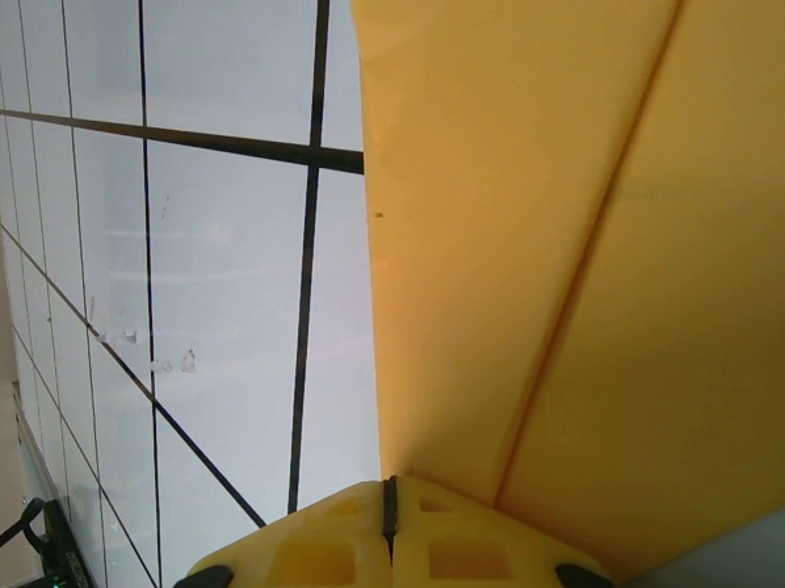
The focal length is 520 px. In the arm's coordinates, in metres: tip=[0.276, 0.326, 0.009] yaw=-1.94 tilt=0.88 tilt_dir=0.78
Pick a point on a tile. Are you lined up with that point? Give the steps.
Tile: pixel (226, 210)
Where the gripper would land, going straight down: (409, 504)
Gap right in the picture ≈ -0.065 m
Gap up in the picture ≈ 0.057 m
Picture right, in the arm's axes = (cos(yaw), sin(yaw)) = (cos(-1.94), sin(-1.94)) = (-0.361, -0.933)
Picture up, in the arm's axes = (-sin(yaw), cos(yaw)) = (0.933, -0.361)
Move = gap right × picture right + gap up × picture up = -0.065 × (-0.361, -0.933) + 0.057 × (0.933, -0.361) = (0.077, 0.040) m
Goal = tip + move = (0.276, 0.326) + (0.077, 0.040) = (0.353, 0.366) m
Distance to move = √(0.077² + 0.040²) = 0.087 m
Lined up (within 0.02 m)? 0.087 ≥ 0.02, so no
